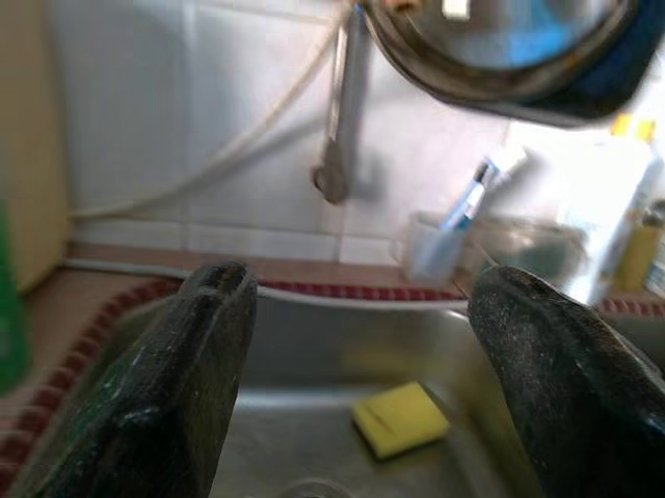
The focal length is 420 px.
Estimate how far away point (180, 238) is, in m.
0.500
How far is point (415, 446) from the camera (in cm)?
46.9
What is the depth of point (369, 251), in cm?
54.4
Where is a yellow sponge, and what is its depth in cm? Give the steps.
Location: (400, 419)
Edge pixels: (390, 391), (411, 449)
Size in the image = sqrt((411 - 390)^2 + (449 - 391)^2) = 62 px
True size ≈ 6.7 cm
Distance = focal length * true size / size in the image = 420 * 6.7 / 62 = 45.4 cm
